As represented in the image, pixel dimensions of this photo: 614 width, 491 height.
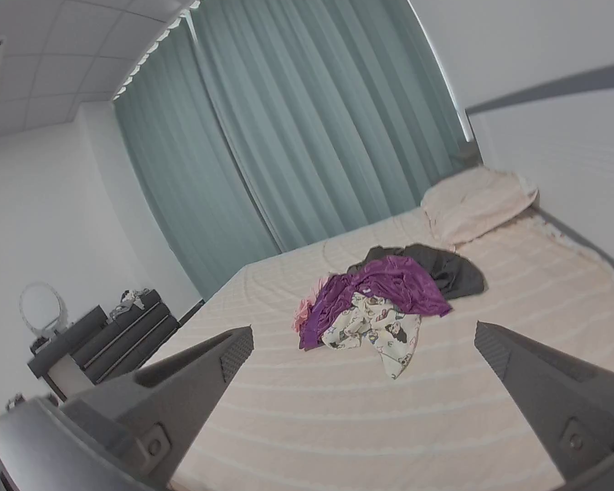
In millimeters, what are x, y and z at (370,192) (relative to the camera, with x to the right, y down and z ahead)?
(478, -405, 1720)

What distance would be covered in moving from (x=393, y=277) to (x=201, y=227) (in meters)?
2.390

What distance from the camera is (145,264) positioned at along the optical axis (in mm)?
2631

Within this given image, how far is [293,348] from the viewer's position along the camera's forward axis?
2.507 ft

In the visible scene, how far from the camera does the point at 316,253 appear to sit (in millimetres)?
1493

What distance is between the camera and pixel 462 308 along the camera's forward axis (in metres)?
0.521

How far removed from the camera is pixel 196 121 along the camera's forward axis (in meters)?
2.013

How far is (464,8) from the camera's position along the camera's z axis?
0.476 meters

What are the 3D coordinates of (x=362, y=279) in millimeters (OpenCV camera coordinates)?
(174, 111, 737)

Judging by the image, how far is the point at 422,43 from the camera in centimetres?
110.7

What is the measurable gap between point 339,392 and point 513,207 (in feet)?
2.685

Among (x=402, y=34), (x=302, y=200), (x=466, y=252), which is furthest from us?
(x=302, y=200)

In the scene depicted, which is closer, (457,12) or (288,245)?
(457,12)

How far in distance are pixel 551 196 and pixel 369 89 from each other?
1.388m

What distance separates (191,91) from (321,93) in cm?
132.2

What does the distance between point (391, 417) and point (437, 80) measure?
181.7 cm

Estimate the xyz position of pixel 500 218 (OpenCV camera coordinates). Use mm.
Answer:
(686, -81, 659)

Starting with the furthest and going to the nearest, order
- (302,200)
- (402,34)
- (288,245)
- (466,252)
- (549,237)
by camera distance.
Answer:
(288,245), (302,200), (402,34), (466,252), (549,237)

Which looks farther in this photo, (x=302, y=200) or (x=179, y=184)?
(x=179, y=184)

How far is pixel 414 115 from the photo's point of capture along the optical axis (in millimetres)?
1384

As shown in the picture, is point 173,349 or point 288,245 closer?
point 173,349

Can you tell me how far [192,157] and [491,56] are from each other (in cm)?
249.8

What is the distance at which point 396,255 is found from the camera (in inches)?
31.83
